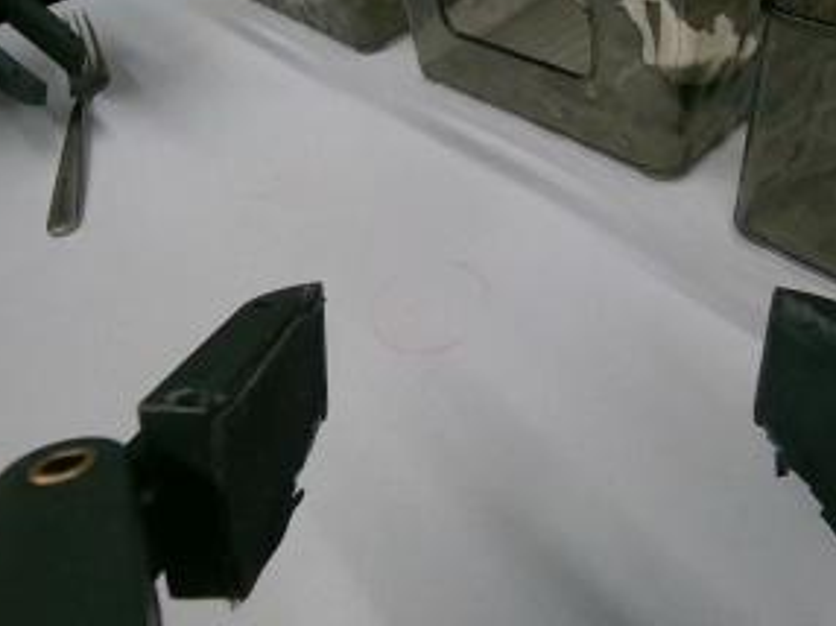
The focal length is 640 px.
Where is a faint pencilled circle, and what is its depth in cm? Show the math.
Pixel: (434, 299)
Edges: (375, 308), (483, 308)
Size in the image = 483 - 375 = 108 px
True size ≈ 3.7 cm
Depth = focal length · true size / size in the image = 640 · 3.7 / 108 = 21.9 cm
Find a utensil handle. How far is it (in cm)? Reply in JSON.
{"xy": [68, 185], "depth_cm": 29.7}
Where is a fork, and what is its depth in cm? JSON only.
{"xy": [89, 80], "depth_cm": 35.1}
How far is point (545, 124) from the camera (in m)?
0.26
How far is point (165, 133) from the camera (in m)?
0.32
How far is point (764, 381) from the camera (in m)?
0.10
